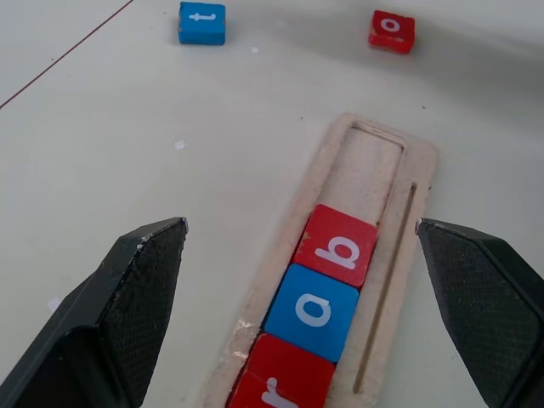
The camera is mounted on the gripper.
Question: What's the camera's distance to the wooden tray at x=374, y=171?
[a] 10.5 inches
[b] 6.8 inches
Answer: [b] 6.8 inches

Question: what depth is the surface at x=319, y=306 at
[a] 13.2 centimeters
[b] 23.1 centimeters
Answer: [a] 13.2 centimeters

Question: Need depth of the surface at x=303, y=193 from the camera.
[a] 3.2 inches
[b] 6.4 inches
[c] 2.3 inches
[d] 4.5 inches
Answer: [b] 6.4 inches

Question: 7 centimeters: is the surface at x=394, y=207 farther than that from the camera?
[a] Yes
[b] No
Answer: [a] Yes

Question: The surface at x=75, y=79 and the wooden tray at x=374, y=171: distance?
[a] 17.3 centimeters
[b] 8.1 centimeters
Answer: [a] 17.3 centimeters

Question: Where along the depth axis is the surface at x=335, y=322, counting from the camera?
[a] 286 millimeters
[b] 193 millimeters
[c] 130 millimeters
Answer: [c] 130 millimeters

